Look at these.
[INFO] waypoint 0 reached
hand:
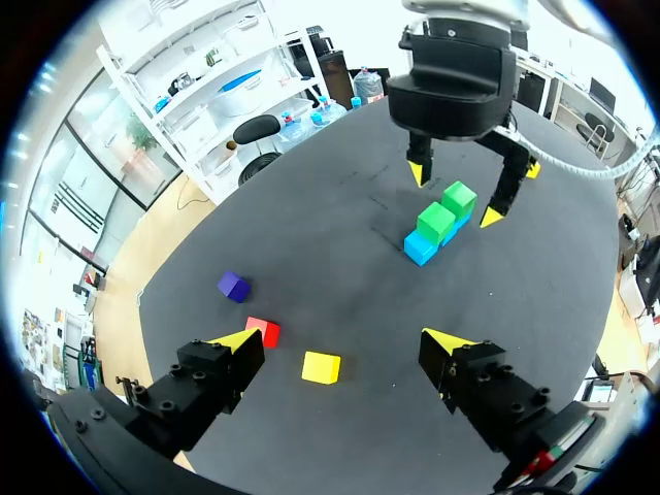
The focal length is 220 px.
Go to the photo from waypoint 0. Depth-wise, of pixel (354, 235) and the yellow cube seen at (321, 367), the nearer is the yellow cube seen at (321, 367).
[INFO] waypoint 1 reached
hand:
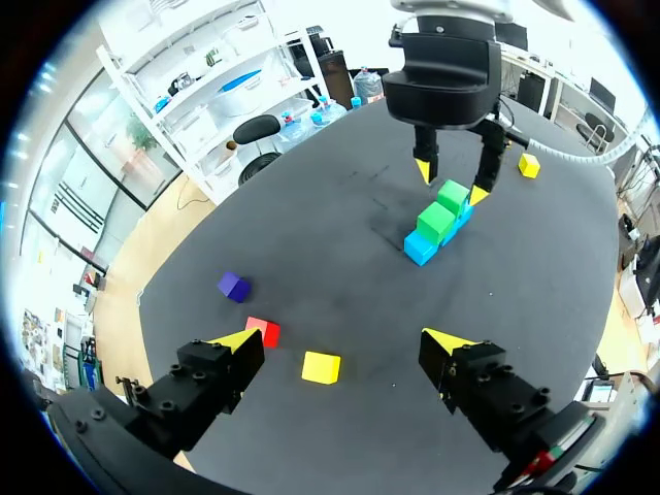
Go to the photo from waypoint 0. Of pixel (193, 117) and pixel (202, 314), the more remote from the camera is pixel (193, 117).
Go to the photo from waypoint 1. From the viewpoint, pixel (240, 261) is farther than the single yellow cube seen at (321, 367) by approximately 125 mm.
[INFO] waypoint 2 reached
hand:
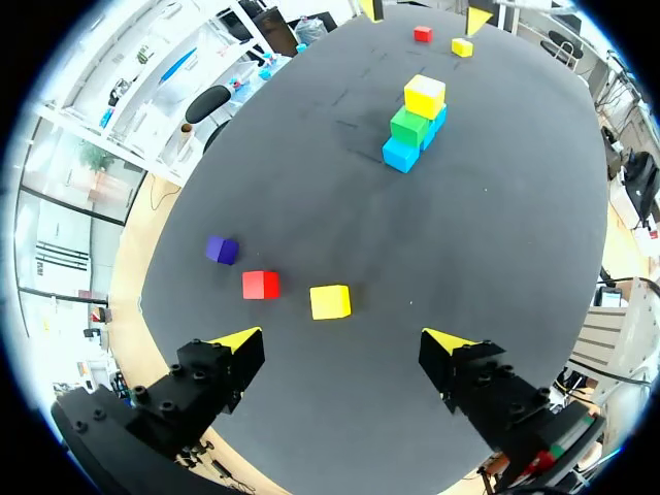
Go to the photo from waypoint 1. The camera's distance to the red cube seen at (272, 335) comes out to 237 mm.
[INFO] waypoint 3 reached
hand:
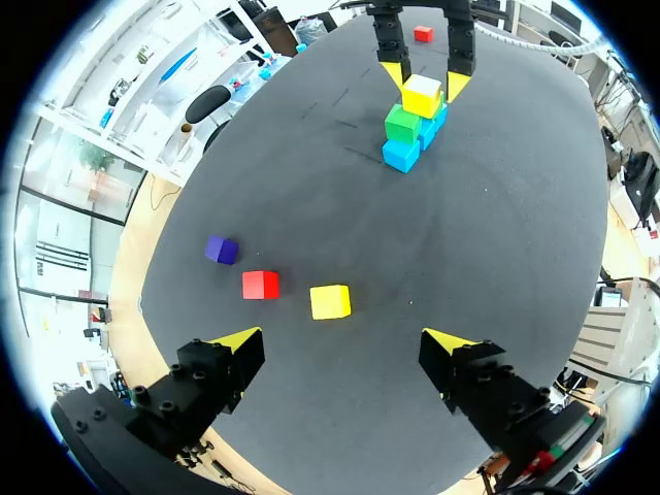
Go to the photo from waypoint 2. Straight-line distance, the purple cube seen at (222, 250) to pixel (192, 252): 109 mm.
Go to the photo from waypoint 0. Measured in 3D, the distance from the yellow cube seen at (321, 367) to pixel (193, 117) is 1447 mm.
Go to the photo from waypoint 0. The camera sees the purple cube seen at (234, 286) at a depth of 262 mm.
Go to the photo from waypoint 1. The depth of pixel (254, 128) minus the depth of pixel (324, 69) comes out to -269 mm.
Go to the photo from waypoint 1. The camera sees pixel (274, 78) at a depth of 1294 mm.
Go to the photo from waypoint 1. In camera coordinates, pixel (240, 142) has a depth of 1044 mm.
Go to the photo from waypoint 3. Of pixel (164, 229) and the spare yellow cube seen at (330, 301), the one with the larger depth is pixel (164, 229).
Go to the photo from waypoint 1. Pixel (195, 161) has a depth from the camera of 1084 mm.
